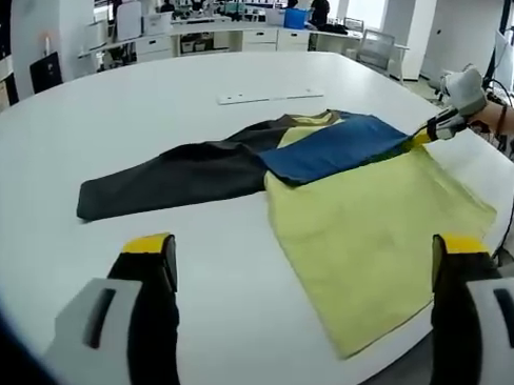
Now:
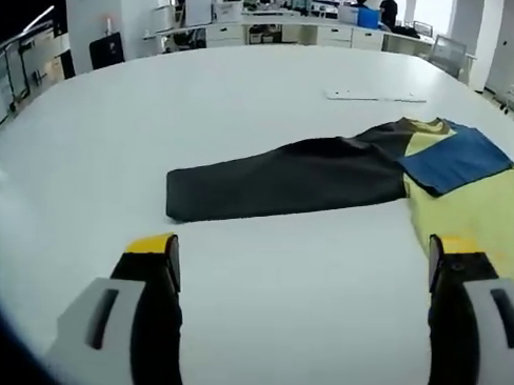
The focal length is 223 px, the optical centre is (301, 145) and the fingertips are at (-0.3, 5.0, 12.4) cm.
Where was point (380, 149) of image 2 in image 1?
[248, 148]
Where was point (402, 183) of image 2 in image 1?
[262, 177]
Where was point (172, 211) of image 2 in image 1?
[82, 213]
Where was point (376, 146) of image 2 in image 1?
[244, 145]
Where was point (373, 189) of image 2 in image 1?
[227, 185]
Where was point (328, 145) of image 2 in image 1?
[196, 150]
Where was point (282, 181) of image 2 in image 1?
[159, 183]
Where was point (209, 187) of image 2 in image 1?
[109, 192]
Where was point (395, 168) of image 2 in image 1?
[259, 164]
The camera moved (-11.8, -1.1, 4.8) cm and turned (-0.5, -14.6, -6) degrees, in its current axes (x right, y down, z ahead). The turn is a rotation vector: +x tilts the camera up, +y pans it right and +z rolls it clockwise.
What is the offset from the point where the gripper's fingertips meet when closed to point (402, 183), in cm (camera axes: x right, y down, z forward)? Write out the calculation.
Same point in image 1: (262, 177)
Lens distortion: too large to triangulate
Estimated depth ≈ 28.7 cm
Right of the camera ≈ 14.1 cm
Down from the camera ≈ 5.3 cm
Offset = (right, down, depth) − fingertips = (14.1, 5.3, 28.7) − (-0.3, 5.0, 12.4) = (14.4, 0.3, 16.3) cm
Would closing now pinch that exact spot? no
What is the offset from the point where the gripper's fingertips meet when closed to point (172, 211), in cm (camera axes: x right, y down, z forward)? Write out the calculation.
Same point in image 1: (82, 213)
Lens distortion: too large to triangulate
Estimated depth ≈ 22.7 cm
Right of the camera ≈ -15.5 cm
Down from the camera ≈ 7.9 cm
Offset = (right, down, depth) − fingertips = (-15.5, 7.9, 22.7) − (-0.3, 5.0, 12.4) = (-15.2, 2.9, 10.3) cm
Would closing now pinch that exact spot? no
